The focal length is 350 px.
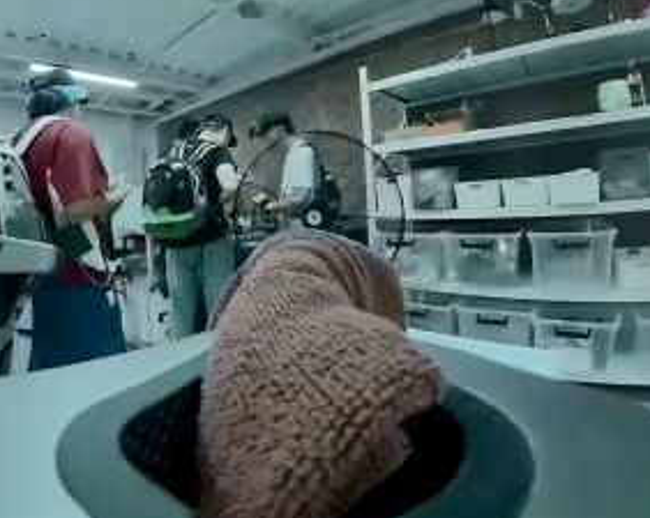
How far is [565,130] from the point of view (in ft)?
4.697

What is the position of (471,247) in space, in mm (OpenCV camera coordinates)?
(768, -38, 1788)

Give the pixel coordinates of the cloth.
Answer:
(300,406)

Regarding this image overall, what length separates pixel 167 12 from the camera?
2.349 metres

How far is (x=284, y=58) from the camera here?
10.260 feet

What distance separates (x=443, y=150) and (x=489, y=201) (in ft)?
1.689

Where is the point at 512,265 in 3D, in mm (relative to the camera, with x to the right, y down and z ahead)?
(951, 69, 1694)

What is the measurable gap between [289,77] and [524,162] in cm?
240.7

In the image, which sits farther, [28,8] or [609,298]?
[28,8]

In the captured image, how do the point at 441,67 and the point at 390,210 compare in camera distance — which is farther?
the point at 390,210

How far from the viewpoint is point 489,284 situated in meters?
1.800

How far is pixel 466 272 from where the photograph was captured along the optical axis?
1.856 meters

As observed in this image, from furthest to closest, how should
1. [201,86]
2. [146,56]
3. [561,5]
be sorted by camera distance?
[201,86]
[146,56]
[561,5]

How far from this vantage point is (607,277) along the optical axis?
1.436m

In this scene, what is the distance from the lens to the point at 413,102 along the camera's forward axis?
94.02 inches

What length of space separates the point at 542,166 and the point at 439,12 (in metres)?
1.377

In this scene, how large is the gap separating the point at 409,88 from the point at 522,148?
840mm

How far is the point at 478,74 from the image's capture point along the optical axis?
5.730ft
